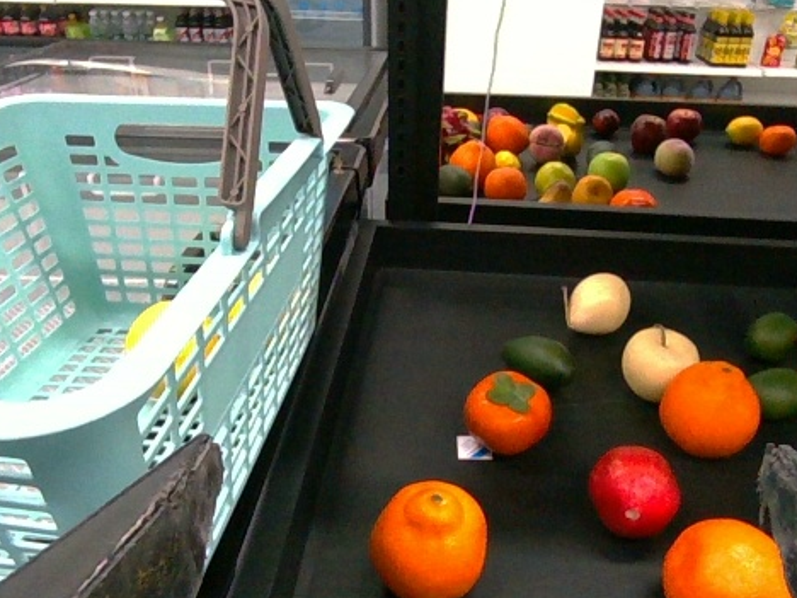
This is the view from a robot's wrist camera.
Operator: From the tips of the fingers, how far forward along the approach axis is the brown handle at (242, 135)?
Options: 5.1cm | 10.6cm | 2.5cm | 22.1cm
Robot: 22.1cm
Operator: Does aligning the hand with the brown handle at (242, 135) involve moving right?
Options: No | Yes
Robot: No
